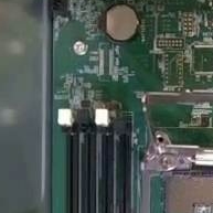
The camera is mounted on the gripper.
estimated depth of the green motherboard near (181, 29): 9.8 in
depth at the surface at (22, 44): 9.3 in
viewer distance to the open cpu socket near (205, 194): 9.3 in
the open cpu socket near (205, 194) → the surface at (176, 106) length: 2.1 in
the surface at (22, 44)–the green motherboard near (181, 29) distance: 3.4 in
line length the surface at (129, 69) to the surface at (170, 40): 1.1 in
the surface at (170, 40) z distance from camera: 9.9 in
